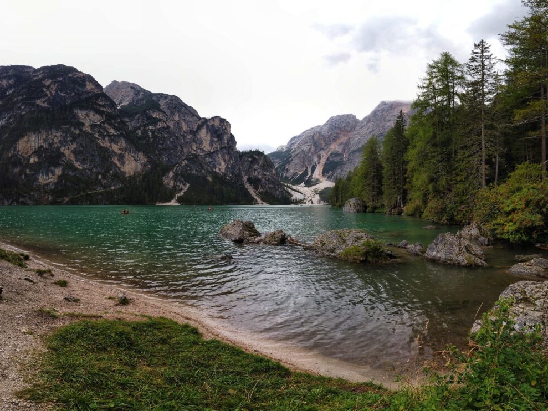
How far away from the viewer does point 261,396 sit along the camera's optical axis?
5.75 meters

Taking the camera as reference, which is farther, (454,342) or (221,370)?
(454,342)

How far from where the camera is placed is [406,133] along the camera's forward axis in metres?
70.5

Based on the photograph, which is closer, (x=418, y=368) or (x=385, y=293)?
(x=418, y=368)

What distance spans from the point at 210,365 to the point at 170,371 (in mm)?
1154

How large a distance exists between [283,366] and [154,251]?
895 inches

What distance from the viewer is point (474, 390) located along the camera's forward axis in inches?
161

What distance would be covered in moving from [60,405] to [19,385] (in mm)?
1118

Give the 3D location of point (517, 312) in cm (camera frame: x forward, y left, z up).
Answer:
(894, -838, -367)

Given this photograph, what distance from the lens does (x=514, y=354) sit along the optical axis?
455cm

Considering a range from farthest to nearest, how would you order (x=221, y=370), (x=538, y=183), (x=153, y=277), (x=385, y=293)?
(x=538, y=183)
(x=153, y=277)
(x=385, y=293)
(x=221, y=370)

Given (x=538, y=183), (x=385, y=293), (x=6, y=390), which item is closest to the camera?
(x=6, y=390)

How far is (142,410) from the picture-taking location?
4.57 m

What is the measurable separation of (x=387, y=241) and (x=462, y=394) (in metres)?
29.5

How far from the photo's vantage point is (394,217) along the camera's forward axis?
2587 inches

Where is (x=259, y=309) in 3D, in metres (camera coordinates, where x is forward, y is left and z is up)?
(13.71, 0.77, -5.45)

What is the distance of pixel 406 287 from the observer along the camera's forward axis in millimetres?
16398

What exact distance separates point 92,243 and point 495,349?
118 feet

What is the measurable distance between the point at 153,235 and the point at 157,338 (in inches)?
1321

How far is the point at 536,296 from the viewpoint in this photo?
366 inches

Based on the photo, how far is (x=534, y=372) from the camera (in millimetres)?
4175

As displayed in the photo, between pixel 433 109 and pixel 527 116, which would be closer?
pixel 527 116

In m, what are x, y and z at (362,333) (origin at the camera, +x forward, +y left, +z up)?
(11.03, -3.71, -5.41)
